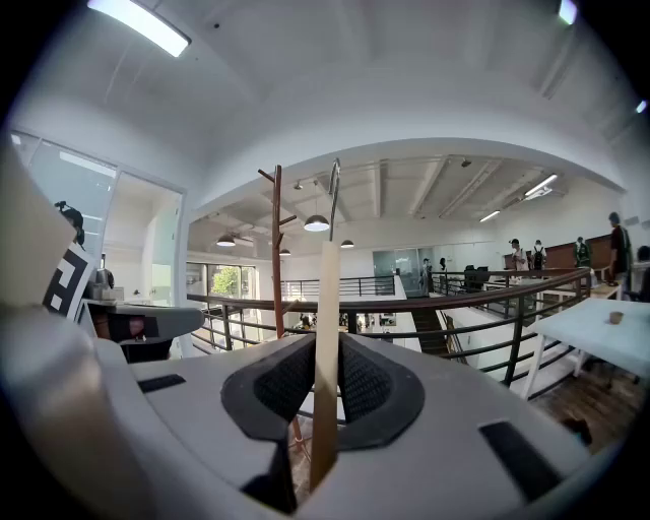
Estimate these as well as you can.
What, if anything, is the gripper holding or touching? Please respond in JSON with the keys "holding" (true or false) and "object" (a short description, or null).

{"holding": true, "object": "light wooden hanger with a metal hook"}

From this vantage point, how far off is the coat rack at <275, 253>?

64 cm

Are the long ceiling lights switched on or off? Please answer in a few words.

Switched on

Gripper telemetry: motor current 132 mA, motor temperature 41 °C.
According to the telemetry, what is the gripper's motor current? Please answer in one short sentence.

The gripper's motor current is 132 mA.

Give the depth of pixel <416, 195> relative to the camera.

463 cm

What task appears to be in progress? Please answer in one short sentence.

A clothes hanger appears to be being placed on, or taken from, a coat rack.

